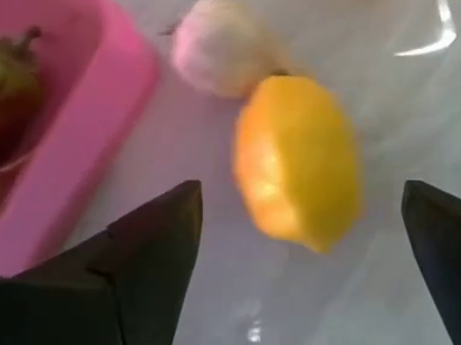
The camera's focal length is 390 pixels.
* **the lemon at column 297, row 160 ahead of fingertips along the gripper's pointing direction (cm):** 2
